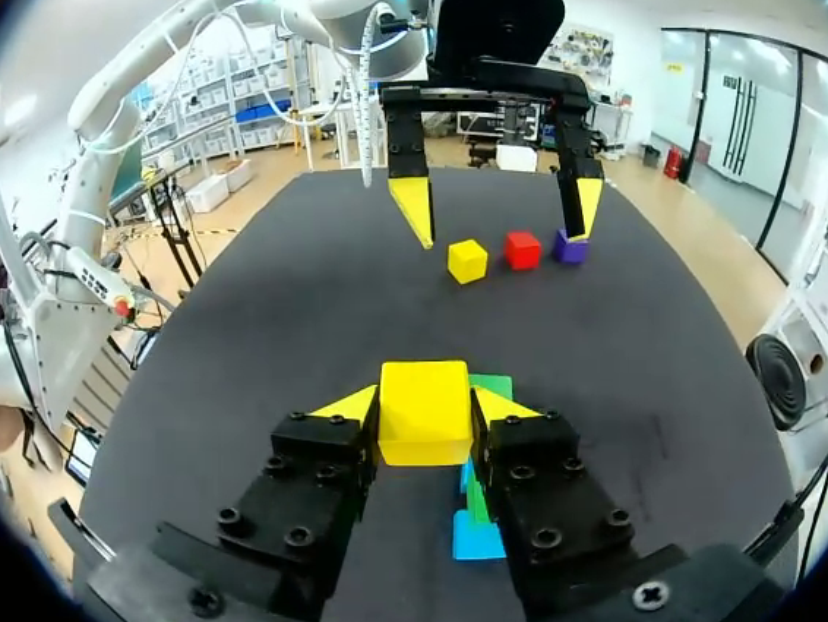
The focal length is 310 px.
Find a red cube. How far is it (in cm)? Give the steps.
Location: (522, 248)
Edges: (522, 233), (522, 270)
Size in pixels = 270 - 233 = 37 px
Actual size ≈ 4.1 cm
Distance = focal length × actual size / size in pixels = 310 × 4.1 / 37 = 34.4 cm
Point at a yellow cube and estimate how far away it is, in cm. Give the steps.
Location: (467, 259)
Edges: (467, 240), (467, 283)
Size in pixels = 283 - 240 = 43 px
Actual size ≈ 4.4 cm
Distance = focal length × actual size / size in pixels = 310 × 4.4 / 43 = 31.7 cm
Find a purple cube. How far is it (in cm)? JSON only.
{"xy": [568, 252], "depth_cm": 34.3}
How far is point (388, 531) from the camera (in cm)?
13.7
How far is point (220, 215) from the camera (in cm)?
218.9
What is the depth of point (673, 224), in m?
2.129
